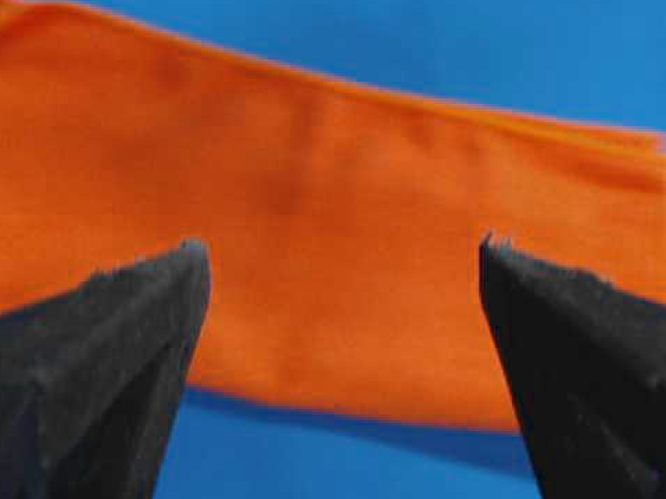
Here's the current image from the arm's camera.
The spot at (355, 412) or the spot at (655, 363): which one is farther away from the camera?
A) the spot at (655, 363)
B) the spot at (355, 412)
B

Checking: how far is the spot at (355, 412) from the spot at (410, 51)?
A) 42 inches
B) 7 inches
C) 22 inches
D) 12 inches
B

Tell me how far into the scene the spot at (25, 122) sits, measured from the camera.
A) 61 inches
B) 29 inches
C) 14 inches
C

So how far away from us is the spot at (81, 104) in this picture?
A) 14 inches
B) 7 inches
A

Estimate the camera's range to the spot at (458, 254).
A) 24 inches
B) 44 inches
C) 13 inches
C

